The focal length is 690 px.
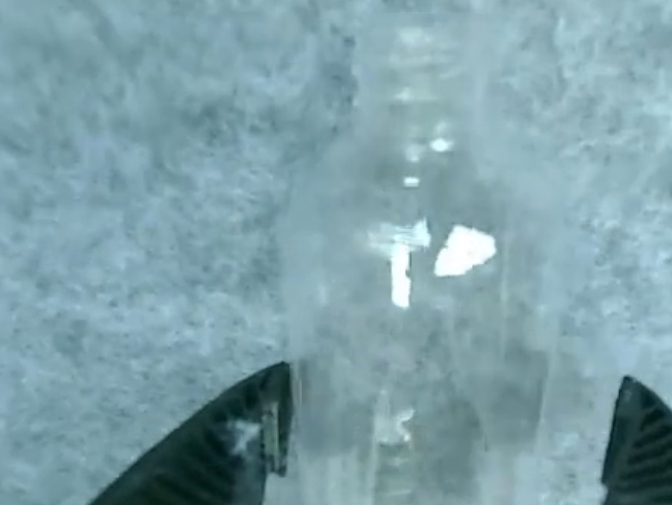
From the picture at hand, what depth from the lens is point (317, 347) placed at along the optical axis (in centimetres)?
13.7

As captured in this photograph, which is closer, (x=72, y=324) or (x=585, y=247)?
(x=585, y=247)

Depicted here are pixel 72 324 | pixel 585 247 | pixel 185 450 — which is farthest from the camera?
pixel 72 324

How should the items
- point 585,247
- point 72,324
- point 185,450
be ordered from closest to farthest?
point 185,450, point 585,247, point 72,324

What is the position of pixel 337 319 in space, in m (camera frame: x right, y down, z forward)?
(0.000, 0.013, 0.133)

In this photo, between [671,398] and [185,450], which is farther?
[671,398]

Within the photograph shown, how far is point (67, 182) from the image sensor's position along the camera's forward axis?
127 mm

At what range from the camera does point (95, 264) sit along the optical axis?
0.441 ft

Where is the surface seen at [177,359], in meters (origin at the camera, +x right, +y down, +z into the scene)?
(-0.032, 0.022, 0.142)

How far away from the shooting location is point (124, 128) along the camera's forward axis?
4.77 inches

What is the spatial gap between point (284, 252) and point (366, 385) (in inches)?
1.31

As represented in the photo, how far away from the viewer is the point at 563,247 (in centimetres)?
12.1

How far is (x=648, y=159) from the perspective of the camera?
4.44 inches

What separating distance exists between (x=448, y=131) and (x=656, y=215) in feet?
0.128

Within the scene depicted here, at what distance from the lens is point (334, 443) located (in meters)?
0.140

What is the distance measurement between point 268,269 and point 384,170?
0.030m

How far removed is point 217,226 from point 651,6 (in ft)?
0.265

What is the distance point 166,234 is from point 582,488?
10.1cm

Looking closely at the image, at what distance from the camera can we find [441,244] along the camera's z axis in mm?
124

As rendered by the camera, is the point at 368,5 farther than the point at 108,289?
No

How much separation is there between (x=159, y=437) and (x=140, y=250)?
45 millimetres

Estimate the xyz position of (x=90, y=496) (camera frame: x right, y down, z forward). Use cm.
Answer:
(-5.7, 5.7, 16.3)

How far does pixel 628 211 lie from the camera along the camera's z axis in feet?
0.384
